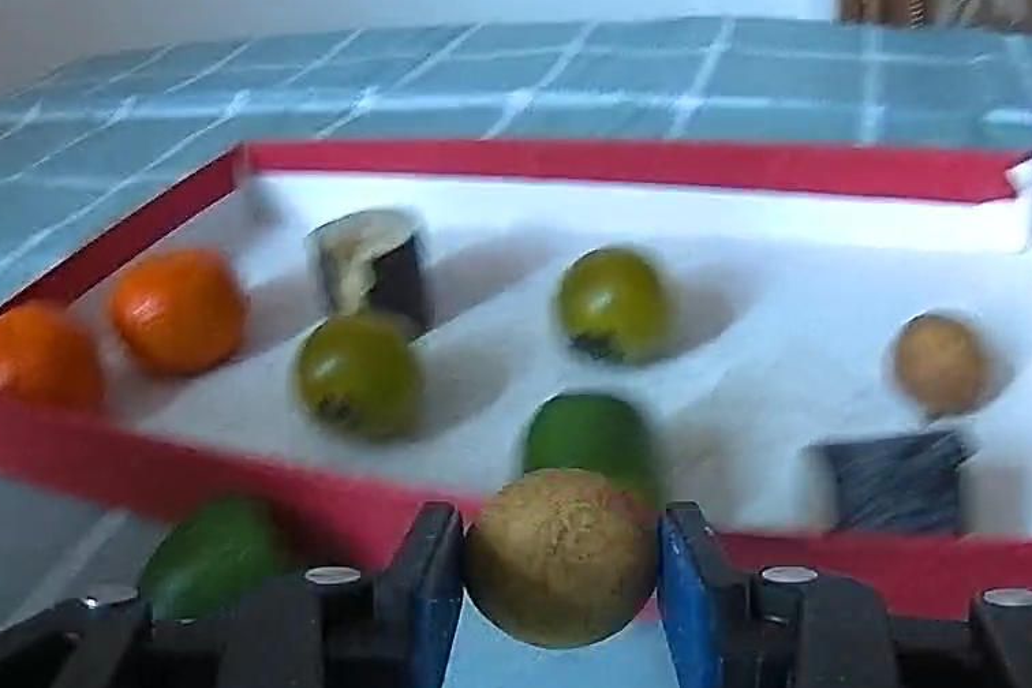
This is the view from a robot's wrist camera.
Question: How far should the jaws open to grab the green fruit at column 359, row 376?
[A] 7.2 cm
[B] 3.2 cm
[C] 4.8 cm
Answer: B

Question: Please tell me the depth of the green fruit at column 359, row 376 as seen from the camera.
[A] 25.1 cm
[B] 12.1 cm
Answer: A

